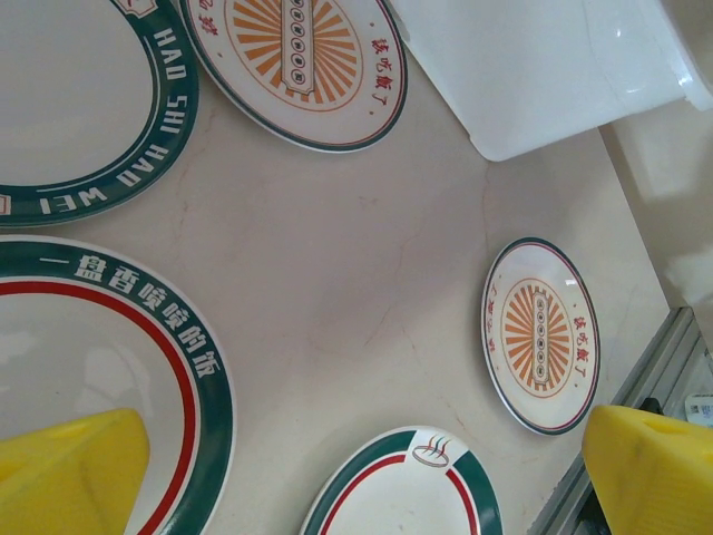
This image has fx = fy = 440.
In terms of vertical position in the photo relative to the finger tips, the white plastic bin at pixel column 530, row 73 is further up.
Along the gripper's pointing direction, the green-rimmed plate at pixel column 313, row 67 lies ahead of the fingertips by 28.7 cm.
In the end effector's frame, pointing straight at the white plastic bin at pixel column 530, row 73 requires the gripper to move up.
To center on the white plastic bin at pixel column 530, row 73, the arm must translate right.
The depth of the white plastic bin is 35.0 cm.
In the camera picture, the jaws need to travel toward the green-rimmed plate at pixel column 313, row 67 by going up.
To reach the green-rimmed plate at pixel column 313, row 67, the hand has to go left.
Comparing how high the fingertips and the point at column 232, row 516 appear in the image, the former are higher.
